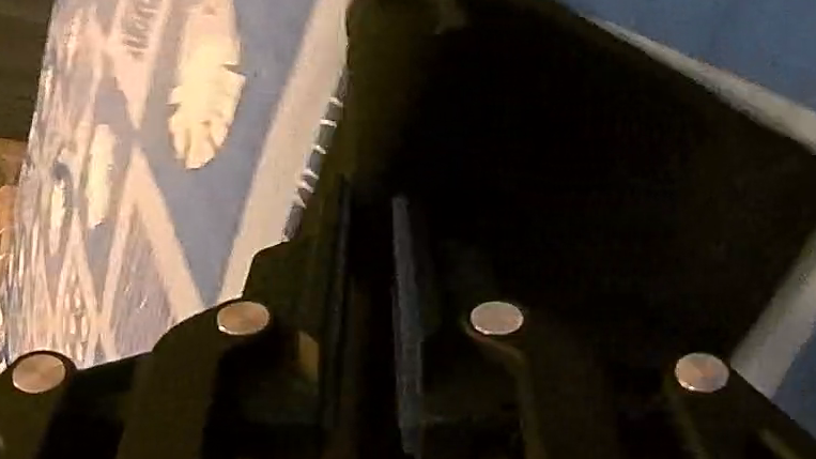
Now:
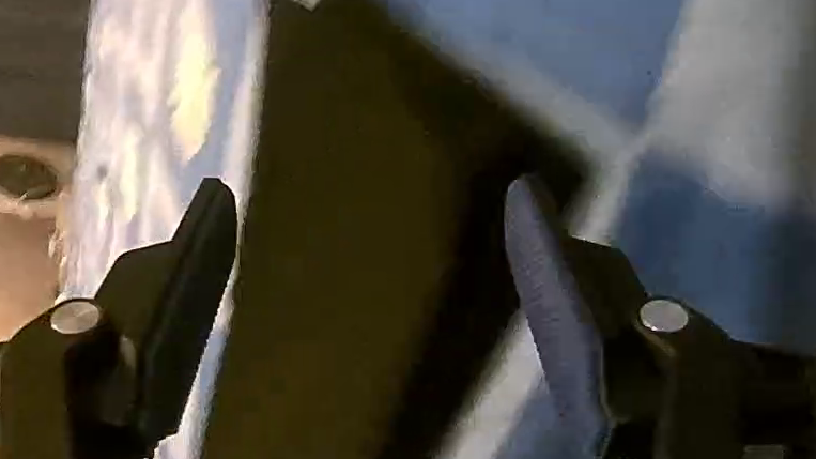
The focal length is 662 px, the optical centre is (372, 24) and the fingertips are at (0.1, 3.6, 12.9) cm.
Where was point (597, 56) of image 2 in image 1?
out of view
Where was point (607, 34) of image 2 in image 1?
out of view
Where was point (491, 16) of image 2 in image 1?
[701, 22]
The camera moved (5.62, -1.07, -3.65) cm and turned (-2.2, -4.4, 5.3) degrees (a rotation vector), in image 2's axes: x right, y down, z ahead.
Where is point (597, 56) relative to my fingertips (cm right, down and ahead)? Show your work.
Match in image 1: out of view, so can't triangulate
Depth by eye ~ 13.9 cm
Right of the camera ~ 4.9 cm
Down from the camera ~ 0.7 cm
Offset = (right, down, depth) - fingertips = (4.9, 0.7, 13.9) - (0.1, 3.6, 12.9) = (4.8, -2.9, 1.0) cm
Would the fingertips close on that exact spot? no
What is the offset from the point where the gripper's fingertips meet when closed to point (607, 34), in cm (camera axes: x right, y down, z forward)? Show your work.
Match in image 1: out of view, so can't triangulate
Depth by eye ~ 13.7 cm
Right of the camera ~ 5.1 cm
Down from the camera ~ 0.2 cm
Offset = (right, down, depth) - fingertips = (5.1, 0.2, 13.7) - (0.1, 3.6, 12.9) = (5.0, -3.4, 0.8) cm
Would the fingertips close on that exact spot? no
